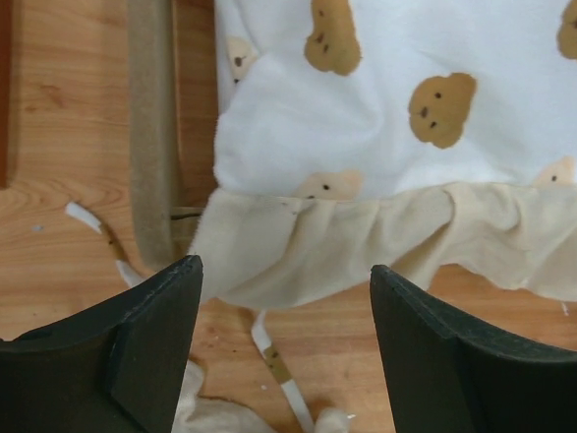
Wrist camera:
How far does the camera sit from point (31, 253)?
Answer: roughly 276 mm
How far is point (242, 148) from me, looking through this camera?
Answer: roughly 164 mm
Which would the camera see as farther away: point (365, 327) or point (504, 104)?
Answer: point (365, 327)
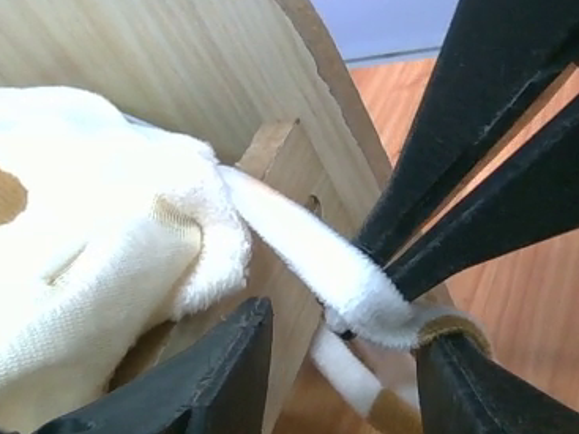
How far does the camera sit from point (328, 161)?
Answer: roughly 192 mm
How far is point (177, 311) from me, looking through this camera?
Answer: roughly 136 mm
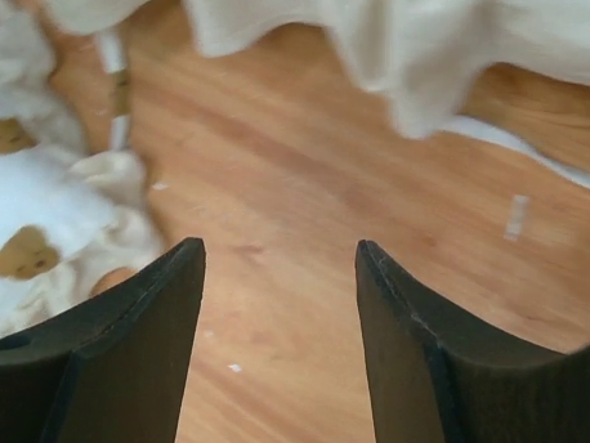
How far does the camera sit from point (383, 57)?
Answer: roughly 210 mm
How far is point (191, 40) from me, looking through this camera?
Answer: roughly 331 mm
